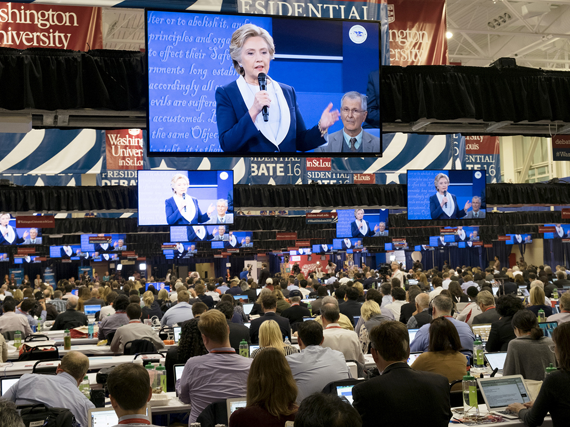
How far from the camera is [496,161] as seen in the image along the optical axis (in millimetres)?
17633

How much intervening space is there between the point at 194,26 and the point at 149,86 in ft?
1.91

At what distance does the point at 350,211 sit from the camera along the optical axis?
16576 mm

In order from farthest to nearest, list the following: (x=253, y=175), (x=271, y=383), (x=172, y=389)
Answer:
(x=253, y=175) → (x=172, y=389) → (x=271, y=383)

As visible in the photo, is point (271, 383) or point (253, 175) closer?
point (271, 383)

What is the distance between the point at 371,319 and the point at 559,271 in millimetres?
10036

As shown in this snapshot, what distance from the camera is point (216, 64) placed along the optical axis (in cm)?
485

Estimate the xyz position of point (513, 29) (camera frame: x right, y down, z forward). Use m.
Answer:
(7.06, -5.69, 19.04)

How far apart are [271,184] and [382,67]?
30.4 feet

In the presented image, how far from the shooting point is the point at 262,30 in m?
4.91

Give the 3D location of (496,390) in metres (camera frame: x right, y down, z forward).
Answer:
(1.58, 1.33, 4.61)

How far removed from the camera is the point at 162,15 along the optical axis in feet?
15.4

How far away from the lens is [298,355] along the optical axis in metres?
4.87

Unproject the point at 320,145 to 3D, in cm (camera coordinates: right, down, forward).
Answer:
(29, -55, 500)

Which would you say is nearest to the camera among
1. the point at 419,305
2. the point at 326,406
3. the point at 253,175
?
the point at 326,406

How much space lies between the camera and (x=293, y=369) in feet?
15.6

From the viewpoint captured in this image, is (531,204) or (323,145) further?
(531,204)

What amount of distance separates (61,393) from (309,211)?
1573cm

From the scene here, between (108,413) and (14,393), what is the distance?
2.36 feet

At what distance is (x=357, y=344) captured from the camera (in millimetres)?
6800

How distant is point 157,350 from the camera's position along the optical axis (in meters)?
7.93

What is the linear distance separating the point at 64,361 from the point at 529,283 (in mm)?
13839

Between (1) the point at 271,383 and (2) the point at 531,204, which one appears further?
(2) the point at 531,204
